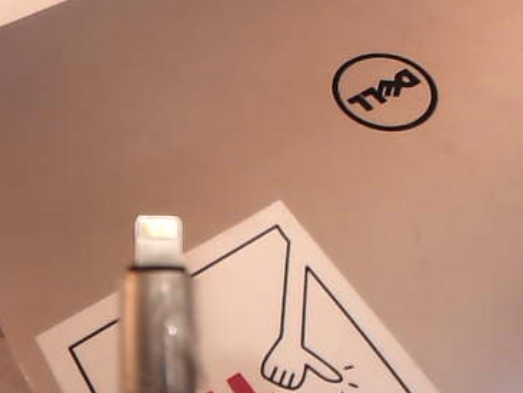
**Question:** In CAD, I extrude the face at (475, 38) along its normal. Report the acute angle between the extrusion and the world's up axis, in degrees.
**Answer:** 0 degrees.

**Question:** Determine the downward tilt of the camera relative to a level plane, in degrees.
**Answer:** 57 degrees.

